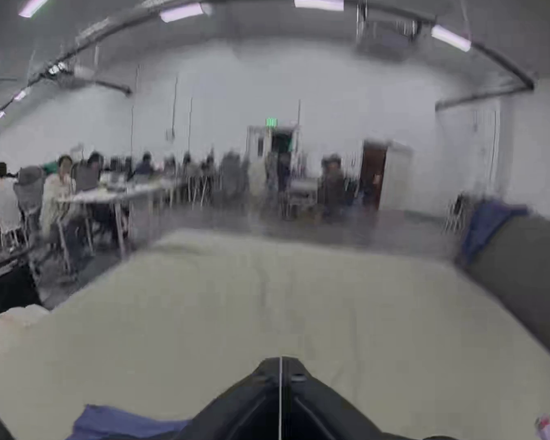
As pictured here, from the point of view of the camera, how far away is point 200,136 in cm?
720.1

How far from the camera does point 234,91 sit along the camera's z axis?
22.173 feet

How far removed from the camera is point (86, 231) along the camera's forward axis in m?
1.97

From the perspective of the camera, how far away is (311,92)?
21.439 feet

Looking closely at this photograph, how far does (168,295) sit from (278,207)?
13.144 ft

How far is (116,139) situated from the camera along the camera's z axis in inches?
293.12

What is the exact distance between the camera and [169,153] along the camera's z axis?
24.363 ft

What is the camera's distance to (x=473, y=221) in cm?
111.6

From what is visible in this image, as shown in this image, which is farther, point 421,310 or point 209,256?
point 209,256

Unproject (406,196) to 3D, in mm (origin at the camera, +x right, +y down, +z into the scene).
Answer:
(4303, -911, 6875)

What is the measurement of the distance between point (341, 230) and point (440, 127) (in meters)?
5.85

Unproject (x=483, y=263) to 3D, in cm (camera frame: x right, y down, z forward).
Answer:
(122.1, 19.6, 98.6)

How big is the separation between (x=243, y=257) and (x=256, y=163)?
21.039ft

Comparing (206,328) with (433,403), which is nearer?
(433,403)

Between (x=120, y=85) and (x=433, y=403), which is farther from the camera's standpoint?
(x=120, y=85)

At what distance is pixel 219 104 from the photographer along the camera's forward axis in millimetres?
6906

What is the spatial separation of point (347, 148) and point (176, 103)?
580.3 cm

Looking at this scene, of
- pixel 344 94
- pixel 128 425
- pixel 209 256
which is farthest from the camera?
pixel 344 94

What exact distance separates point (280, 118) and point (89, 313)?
718.2cm

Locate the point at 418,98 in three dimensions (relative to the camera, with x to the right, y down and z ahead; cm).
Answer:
(455.3, -412.1, 605.3)

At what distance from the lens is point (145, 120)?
7219 millimetres

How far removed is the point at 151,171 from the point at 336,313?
5.45 m

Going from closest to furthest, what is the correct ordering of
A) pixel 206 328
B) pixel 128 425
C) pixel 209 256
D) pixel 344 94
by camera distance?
pixel 128 425, pixel 206 328, pixel 209 256, pixel 344 94
